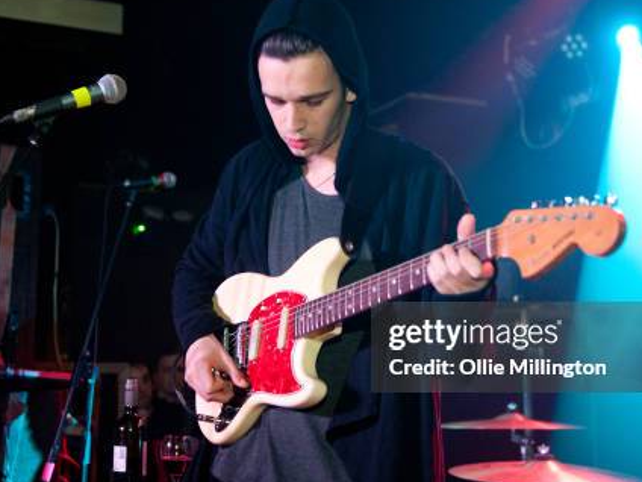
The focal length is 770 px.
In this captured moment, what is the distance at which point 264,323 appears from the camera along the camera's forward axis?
1.98 meters

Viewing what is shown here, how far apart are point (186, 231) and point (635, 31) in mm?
3788

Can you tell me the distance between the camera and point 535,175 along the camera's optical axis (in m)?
5.17

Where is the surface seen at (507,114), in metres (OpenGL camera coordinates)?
(1.29, 0.88, -5.40)

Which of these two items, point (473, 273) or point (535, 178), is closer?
point (473, 273)

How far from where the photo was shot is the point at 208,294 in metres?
2.24

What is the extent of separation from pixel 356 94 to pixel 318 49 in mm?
164

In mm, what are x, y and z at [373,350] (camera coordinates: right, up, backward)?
(125, -263, -1852)

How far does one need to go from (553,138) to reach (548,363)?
2.59 meters

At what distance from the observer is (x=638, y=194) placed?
4582 mm

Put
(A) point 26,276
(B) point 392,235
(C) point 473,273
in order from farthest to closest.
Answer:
1. (A) point 26,276
2. (B) point 392,235
3. (C) point 473,273

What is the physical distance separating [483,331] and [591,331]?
167 cm

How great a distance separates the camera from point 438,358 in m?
1.93

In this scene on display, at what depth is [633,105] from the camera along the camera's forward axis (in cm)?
473

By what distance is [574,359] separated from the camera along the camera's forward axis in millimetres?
3292

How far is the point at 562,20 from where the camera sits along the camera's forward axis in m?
4.45

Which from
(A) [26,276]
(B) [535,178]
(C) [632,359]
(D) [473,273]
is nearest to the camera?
(D) [473,273]

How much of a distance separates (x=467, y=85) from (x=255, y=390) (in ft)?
12.5

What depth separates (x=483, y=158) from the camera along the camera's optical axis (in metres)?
5.57

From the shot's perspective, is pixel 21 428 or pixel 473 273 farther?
pixel 21 428

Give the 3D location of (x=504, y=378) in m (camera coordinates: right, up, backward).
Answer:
(0.72, -0.54, -3.06)

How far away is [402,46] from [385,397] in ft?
11.5
